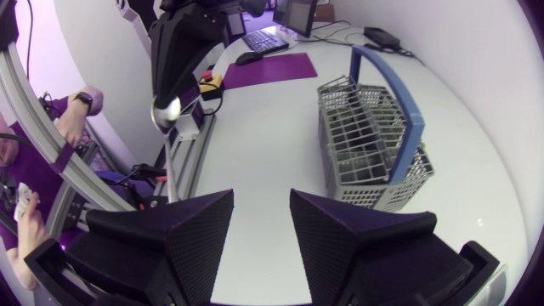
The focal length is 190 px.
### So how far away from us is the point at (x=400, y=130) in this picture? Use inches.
~9.7 in

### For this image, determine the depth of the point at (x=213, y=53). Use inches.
~106.7 in

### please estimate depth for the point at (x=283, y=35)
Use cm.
~103.7 cm

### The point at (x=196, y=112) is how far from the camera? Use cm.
~44.3 cm

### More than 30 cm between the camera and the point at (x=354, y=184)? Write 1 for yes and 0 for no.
0

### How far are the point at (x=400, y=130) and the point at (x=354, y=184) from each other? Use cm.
~13.4 cm

